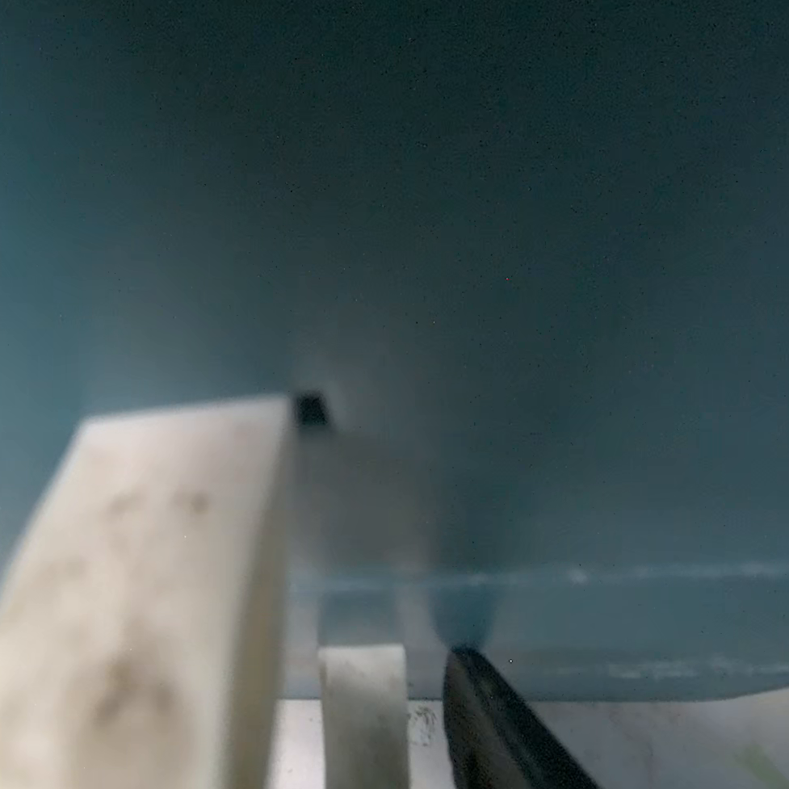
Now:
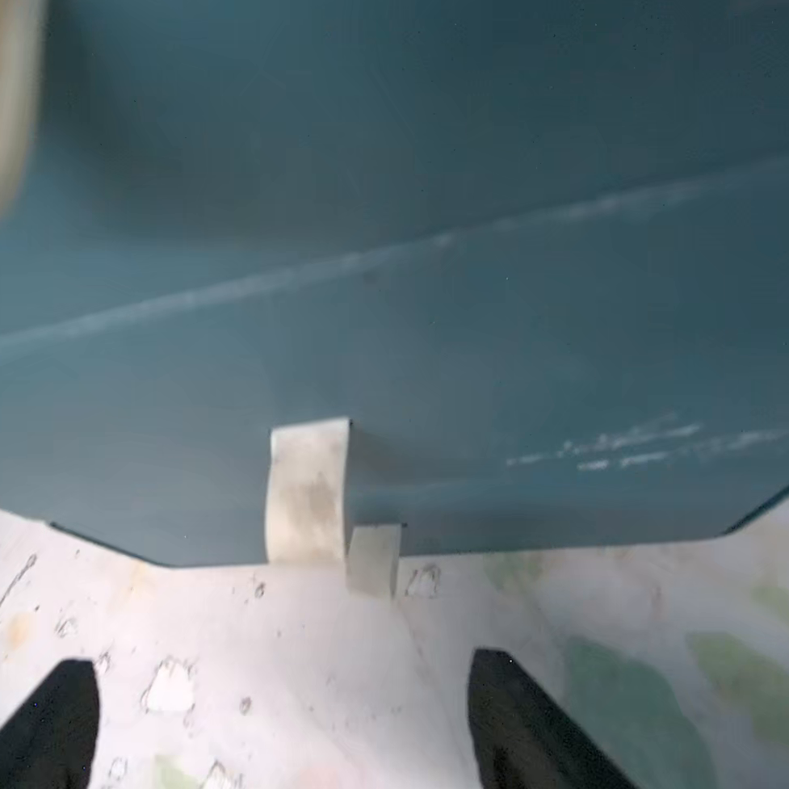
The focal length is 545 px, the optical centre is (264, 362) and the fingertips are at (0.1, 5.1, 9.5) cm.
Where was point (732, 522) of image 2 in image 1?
[726, 694]
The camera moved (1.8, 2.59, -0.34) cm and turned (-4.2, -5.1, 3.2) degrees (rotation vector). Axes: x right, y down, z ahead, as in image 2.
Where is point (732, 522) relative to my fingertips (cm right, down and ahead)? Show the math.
Match in image 1: (726, 694)
Lens distortion: small, but non-square pixels can throw off triangulation
Depth by eye ~ 14.3 cm
Right of the camera ~ 12.3 cm
Down from the camera ~ 3.9 cm
From the fingertips = (right, down, depth) - fingertips = (12.3, 3.9, 14.3) - (0.1, 5.1, 9.5) = (12.2, -1.2, 4.8) cm
If I closed now, would that point be between the fingertips? no
